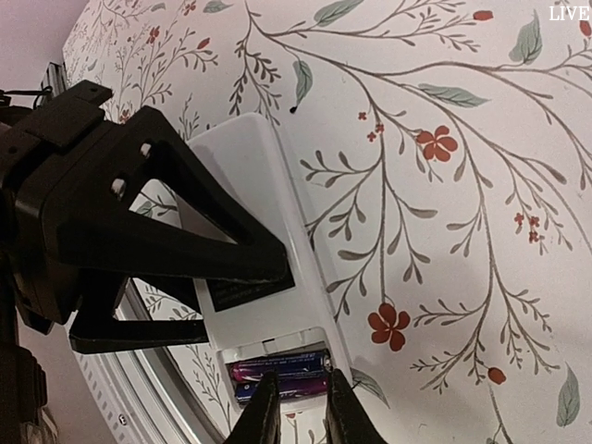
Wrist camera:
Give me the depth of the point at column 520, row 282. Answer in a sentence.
The point at column 520, row 282 is at a depth of 93mm.
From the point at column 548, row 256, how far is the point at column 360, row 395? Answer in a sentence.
Between the point at column 548, row 256 and the point at column 360, row 395, the distance is 93mm.
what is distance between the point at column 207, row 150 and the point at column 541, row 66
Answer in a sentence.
The segment joining the point at column 207, row 150 and the point at column 541, row 66 has a length of 153mm.
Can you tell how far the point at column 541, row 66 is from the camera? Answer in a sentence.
The camera's distance to the point at column 541, row 66 comes out to 90mm.
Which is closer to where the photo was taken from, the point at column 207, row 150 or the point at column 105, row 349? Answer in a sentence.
Of the point at column 105, row 349 and the point at column 207, row 150, the one nearer the lens is the point at column 105, row 349.
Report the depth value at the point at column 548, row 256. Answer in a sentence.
The scene depth at the point at column 548, row 256 is 88mm.
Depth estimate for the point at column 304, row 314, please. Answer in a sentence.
The point at column 304, row 314 sits 116mm from the camera.
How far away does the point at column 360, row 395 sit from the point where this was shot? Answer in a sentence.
The estimated depth of the point at column 360, row 395 from the camera is 118mm.
